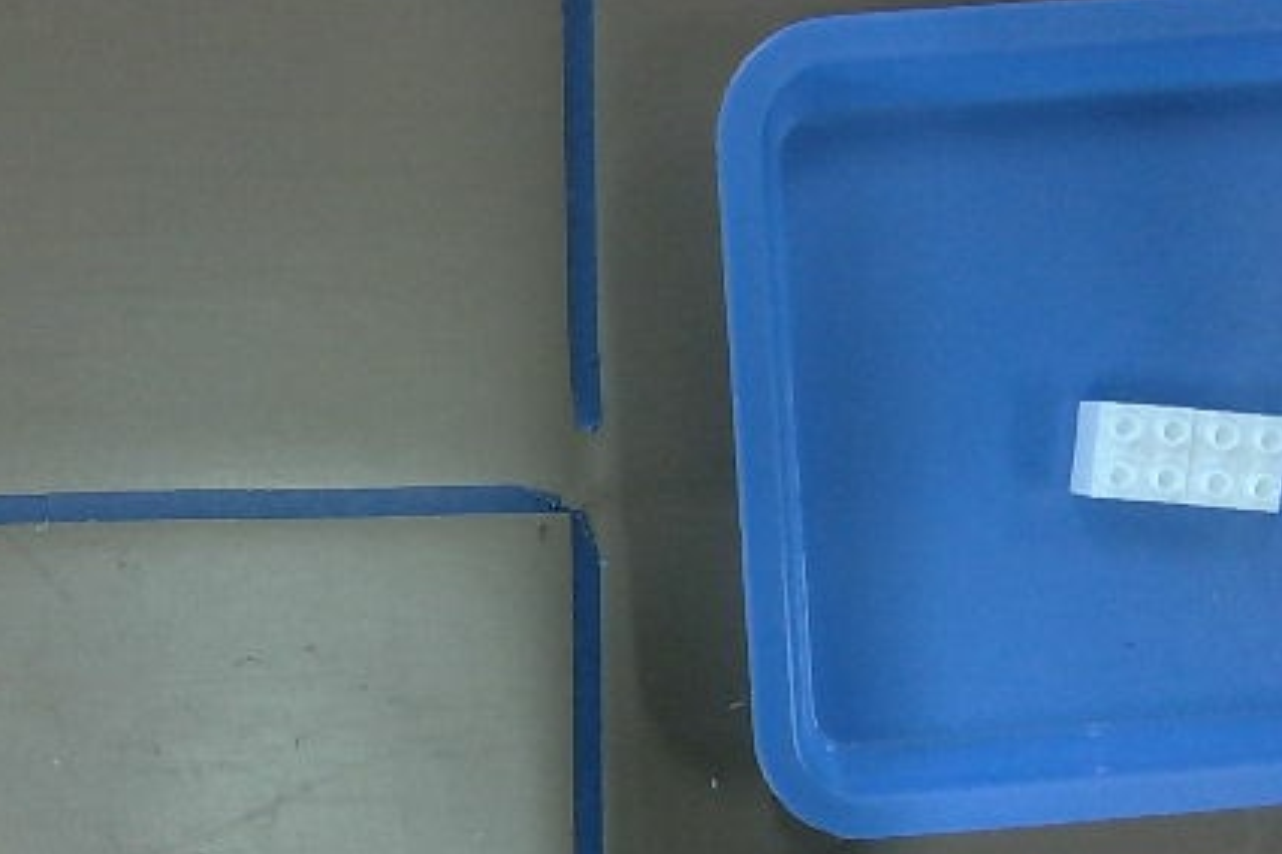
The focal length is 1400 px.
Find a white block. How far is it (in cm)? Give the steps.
Location: (1141, 454)
Edges: (1176, 502), (1184, 409)
Size in the image = sqrt((1184 - 1176)^2 + (502 - 409)^2) = 93 px
Actual size ≈ 3.1 cm
Depth = focal length * actual size / size in the image = 1400 * 3.1 / 93 = 46.7 cm
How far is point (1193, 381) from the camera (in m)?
0.483
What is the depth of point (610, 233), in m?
0.474
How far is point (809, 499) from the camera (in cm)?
48.4
